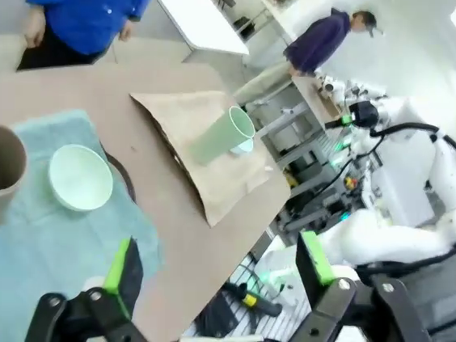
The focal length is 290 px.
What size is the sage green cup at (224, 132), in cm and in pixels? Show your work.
Real size ≈ 17.0 cm
Endpoints: (192, 154), (248, 117)
Size in pixels = √((248 − 192)² + (154 − 117)²) = 67 px
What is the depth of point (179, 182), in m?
0.671
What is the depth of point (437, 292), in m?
2.650
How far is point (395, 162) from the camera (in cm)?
249.7
